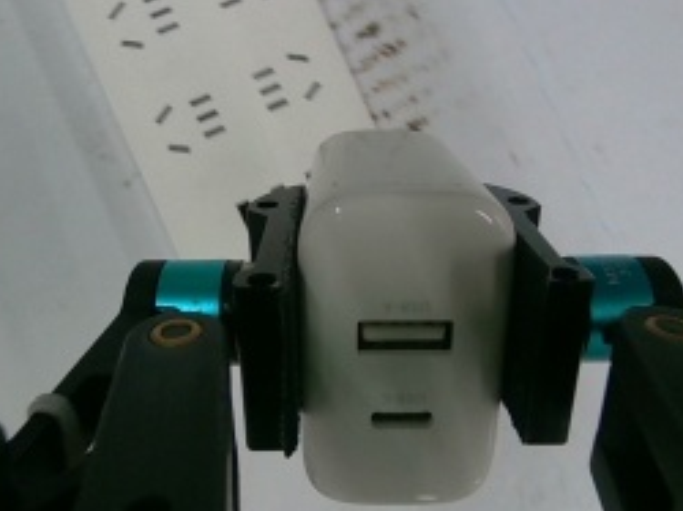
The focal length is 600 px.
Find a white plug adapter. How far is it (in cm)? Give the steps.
Location: (405, 236)
Edges: (304, 316), (506, 316)
Apparent size = 506 − 304 = 202 px
Physical size ≈ 3.0 cm
Depth = focal length × physical size ÷ apparent size = 600 × 3.0 ÷ 202 = 8.9 cm
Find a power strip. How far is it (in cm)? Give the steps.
Location: (228, 83)
Edges: (106, 95), (315, 1)
Apparent size = √((315 − 106)² + (95 − 1)²) = 229 px
Physical size ≈ 8.5 cm
Depth = focal length × physical size ÷ apparent size = 600 × 8.5 ÷ 229 = 22.3 cm
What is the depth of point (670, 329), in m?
0.075
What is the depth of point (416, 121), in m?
0.255
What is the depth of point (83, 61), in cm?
24.3
